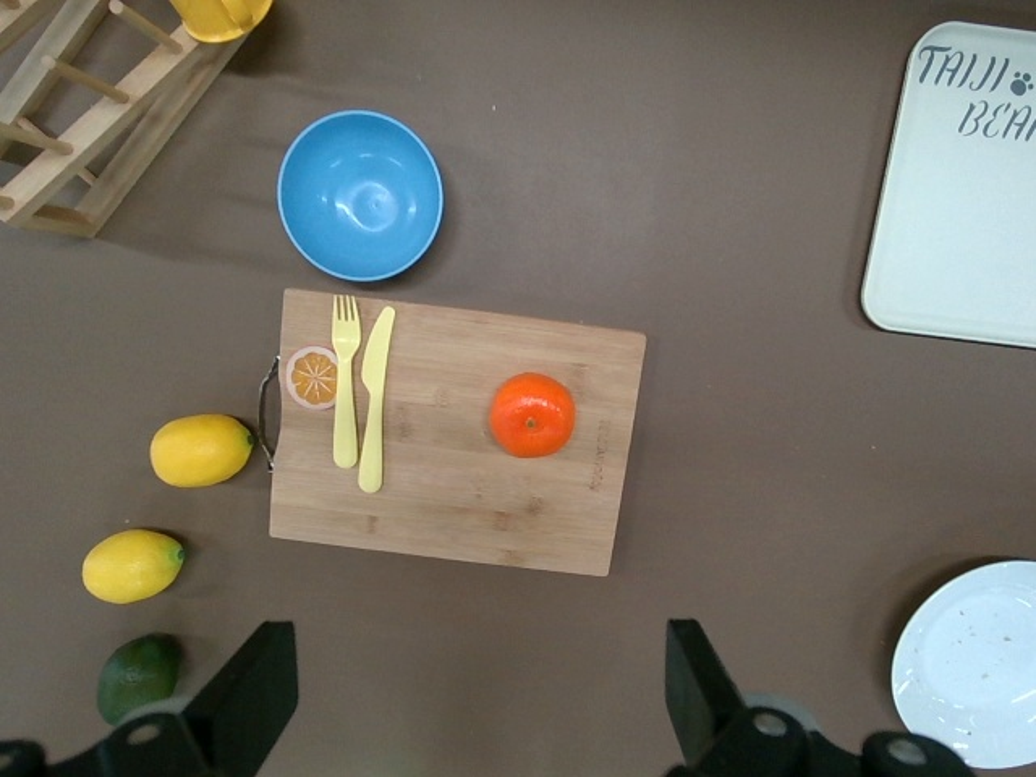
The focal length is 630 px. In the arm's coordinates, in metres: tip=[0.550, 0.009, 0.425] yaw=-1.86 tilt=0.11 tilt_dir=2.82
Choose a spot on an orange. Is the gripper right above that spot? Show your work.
Orange: pixel (534, 408)
Spot straight below the gripper: (512, 376)
Offset right in the picture ≈ 0.019 m
Offset up in the picture ≈ -0.022 m
Picture right, in the arm's axes = (cos(yaw), sin(yaw)) = (cos(-1.86), sin(-1.86)) = (-0.285, -0.958)
Picture up, in the arm's axes = (-sin(yaw), cos(yaw)) = (0.958, -0.285)
Move = offset right * picture right + offset up * picture up = 0.019 * (-0.285, -0.958) + (-0.022) * (0.958, -0.285) = (-0.026, -0.012) m
Target = tip + move = (0.550, 0.009) + (-0.026, -0.012) = (0.524, -0.003) m
Length of the move = sqrt((-0.026)^2 + (-0.012)^2) = 0.029 m
Lined up (within 0.02 m)? 0.029 >= 0.02, so no
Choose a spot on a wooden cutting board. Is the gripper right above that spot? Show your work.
Wooden cutting board: pixel (462, 501)
Spot straight below the gripper: (512, 376)
Offset right in the picture ≈ -0.051 m
Offset up in the picture ≈ -0.122 m
Picture right, in the arm's axes = (cos(yaw), sin(yaw)) = (cos(-1.86), sin(-1.86)) = (-0.285, -0.958)
Picture up, in the arm's axes = (-sin(yaw), cos(yaw)) = (0.958, -0.285)
Move = offset right * picture right + offset up * picture up = -0.051 * (-0.285, -0.958) + (-0.122) * (0.958, -0.285) = (-0.102, 0.084) m
Target = tip + move = (0.550, 0.009) + (-0.102, 0.084) = (0.448, 0.093) m
Length of the move = sqrt((-0.102)^2 + 0.084^2) = 0.132 m
Lined up (within 0.02 m)? 0.132 >= 0.02, so no
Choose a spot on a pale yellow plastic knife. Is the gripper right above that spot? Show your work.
Pale yellow plastic knife: pixel (376, 356)
Spot straight below the gripper: (512, 376)
Offset right in the picture ≈ -0.123 m
Offset up in the picture ≈ 0.018 m
Picture right, in the arm's axes = (cos(yaw), sin(yaw)) = (cos(-1.86), sin(-1.86)) = (-0.285, -0.958)
Picture up, in the arm's axes = (-sin(yaw), cos(yaw)) = (0.958, -0.285)
Move = offset right * picture right + offset up * picture up = -0.123 * (-0.285, -0.958) + 0.018 * (0.958, -0.285) = (0.052, 0.113) m
Target = tip + move = (0.550, 0.009) + (0.052, 0.113) = (0.602, 0.122) m
Length of the move = sqrt(0.052^2 + 0.113^2) = 0.124 m
Lined up (within 0.02 m)? 0.124 >= 0.02, so no
